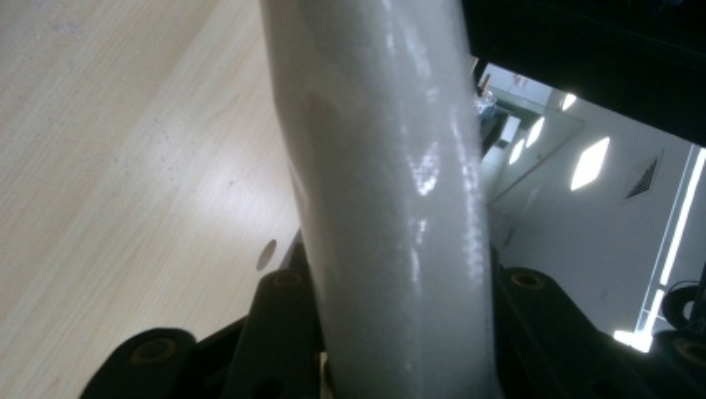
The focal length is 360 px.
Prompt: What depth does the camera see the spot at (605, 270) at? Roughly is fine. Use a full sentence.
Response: The distance between the lens and the spot at (605, 270) is 224 cm.

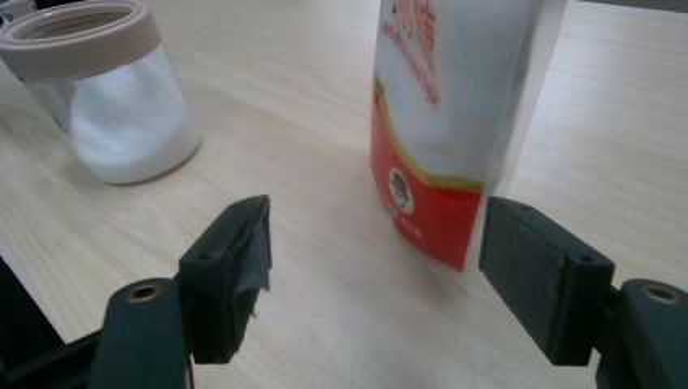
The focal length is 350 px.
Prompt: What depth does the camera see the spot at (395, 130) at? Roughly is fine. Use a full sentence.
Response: The distance between the lens and the spot at (395, 130) is 15 cm.

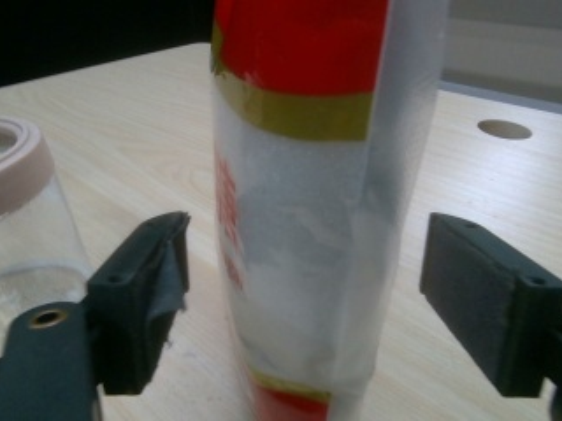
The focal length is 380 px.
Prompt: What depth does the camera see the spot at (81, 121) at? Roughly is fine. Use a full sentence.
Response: The distance between the lens and the spot at (81, 121) is 41 cm.

